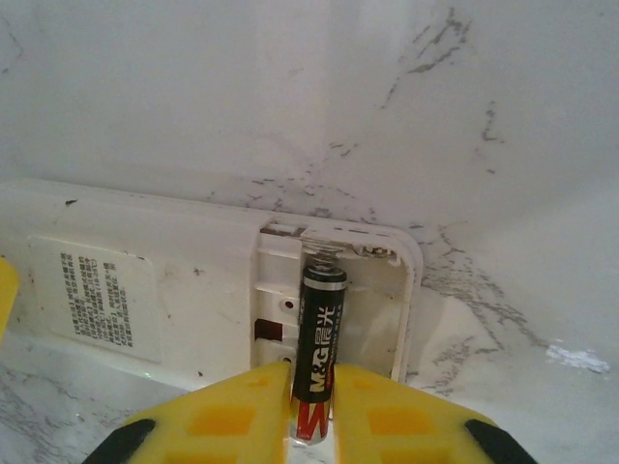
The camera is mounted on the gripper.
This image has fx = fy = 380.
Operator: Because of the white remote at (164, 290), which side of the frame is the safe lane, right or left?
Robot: Right
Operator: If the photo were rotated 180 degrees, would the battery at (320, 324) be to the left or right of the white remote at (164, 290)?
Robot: Left
